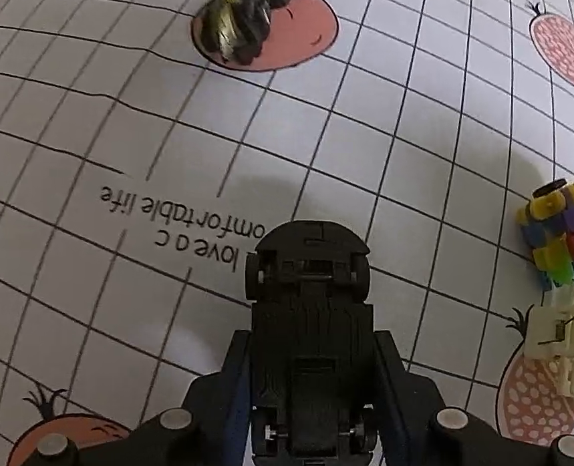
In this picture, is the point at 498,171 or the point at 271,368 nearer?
the point at 271,368

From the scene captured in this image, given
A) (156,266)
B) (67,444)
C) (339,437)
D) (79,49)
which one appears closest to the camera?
(67,444)

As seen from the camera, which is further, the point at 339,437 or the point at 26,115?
the point at 26,115

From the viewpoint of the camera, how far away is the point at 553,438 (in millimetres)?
140

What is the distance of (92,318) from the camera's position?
0.138 m

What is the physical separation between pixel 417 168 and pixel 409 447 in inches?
4.87

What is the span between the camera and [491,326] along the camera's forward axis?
15.2 centimetres

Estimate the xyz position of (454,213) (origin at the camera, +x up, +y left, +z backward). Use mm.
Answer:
(8, -70, -163)

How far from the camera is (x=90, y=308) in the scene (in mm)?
138

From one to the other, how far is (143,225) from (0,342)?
0.078 metres

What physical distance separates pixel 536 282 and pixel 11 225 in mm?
228

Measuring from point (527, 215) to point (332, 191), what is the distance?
82mm

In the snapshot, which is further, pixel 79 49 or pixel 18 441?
pixel 79 49

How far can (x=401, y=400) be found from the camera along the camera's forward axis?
8.3 centimetres

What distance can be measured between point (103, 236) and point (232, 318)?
0.059m

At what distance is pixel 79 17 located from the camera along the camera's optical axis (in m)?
0.174

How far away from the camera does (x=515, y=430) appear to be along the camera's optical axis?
5.52 inches

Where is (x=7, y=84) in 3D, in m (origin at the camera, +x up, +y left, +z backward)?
(0.074, 0.140, -0.160)

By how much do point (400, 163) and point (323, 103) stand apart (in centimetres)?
4.2

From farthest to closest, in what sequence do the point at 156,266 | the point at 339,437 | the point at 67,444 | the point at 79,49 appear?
the point at 79,49
the point at 156,266
the point at 339,437
the point at 67,444

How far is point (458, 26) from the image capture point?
0.644ft

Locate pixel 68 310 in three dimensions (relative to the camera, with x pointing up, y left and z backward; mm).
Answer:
(-29, 82, -137)

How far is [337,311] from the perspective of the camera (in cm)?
10.9
